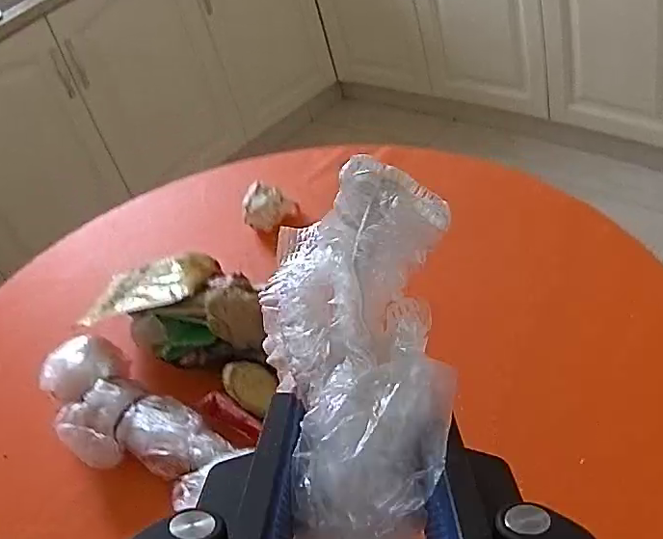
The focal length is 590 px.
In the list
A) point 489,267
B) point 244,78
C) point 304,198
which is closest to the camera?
point 489,267

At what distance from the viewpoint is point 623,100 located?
133.2 centimetres

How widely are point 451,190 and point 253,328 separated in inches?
6.72

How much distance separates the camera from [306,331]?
0.120 meters

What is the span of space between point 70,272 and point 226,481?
16.12 inches

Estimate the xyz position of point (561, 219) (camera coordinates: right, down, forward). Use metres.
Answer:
(0.144, -0.031, 0.354)

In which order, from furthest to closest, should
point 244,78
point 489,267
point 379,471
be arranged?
point 244,78
point 489,267
point 379,471

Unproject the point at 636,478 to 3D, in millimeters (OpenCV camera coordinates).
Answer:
(133, 93, 225)

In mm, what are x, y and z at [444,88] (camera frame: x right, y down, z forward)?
(342, -550, 1728)

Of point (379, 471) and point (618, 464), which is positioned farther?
point (618, 464)

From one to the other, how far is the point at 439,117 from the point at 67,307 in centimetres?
160.3

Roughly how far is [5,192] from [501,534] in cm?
151.7

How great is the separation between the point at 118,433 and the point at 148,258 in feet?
0.541

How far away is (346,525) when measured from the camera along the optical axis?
3.76 inches

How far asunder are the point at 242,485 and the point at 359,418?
2.4 cm

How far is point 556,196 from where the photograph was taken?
0.371 meters

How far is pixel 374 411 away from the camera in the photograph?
102 millimetres

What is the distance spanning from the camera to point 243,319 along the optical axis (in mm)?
322

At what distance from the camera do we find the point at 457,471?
0.297 ft

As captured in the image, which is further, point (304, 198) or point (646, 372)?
point (304, 198)

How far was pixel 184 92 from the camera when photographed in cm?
160.4

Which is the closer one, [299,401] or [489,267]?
[299,401]

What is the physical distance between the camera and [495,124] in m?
1.707
